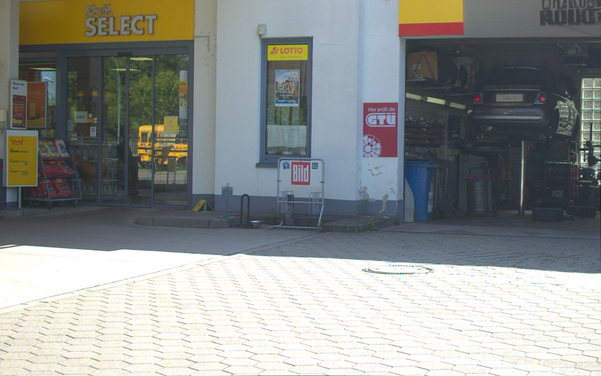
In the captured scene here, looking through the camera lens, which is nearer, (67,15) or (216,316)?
(216,316)

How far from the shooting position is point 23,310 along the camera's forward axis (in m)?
8.30

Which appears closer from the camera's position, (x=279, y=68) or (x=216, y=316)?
(x=216, y=316)

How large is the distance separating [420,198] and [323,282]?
8.63 meters

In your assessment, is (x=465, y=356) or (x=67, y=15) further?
(x=67, y=15)

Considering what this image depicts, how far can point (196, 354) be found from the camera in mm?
6741

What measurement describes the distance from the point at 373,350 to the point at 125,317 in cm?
209

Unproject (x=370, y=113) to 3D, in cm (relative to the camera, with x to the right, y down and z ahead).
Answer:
(119, -117, 1788)

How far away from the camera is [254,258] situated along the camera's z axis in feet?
39.1

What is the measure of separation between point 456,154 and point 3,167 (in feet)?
26.6

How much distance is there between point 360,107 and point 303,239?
437cm

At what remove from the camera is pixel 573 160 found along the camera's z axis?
78.7 feet

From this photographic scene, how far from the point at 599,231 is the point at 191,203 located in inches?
276

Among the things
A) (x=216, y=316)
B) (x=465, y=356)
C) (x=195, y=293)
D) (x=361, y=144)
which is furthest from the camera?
(x=361, y=144)

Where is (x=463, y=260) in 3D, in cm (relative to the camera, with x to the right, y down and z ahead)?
(182, 84, 1188)

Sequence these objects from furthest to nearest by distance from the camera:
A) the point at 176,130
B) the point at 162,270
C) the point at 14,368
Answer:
1. the point at 176,130
2. the point at 162,270
3. the point at 14,368

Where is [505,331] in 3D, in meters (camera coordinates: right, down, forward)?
(1.47, 1.04, 7.62)

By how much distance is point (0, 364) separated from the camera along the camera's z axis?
6425mm

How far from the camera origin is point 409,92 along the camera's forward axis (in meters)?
17.8

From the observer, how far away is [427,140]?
20.0 m

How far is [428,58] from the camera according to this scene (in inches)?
755

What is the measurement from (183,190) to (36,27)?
421 cm

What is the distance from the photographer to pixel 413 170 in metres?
18.2
